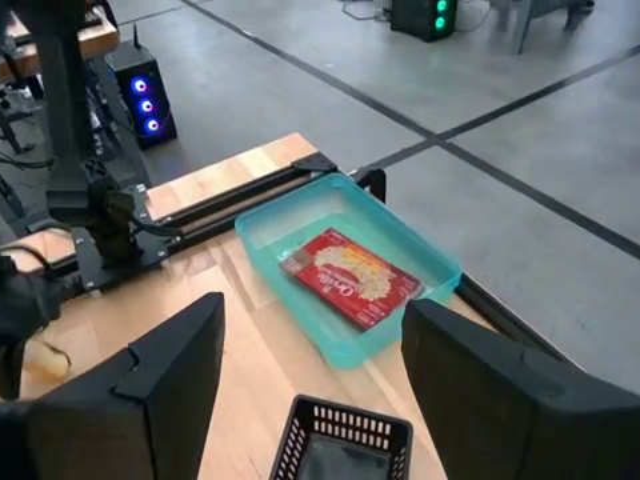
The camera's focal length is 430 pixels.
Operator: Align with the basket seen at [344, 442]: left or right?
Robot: Right
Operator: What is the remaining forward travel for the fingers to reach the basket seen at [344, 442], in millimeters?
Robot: 235 mm
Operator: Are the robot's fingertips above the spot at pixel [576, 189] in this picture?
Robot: No
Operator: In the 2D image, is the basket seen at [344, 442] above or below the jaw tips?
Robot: Below
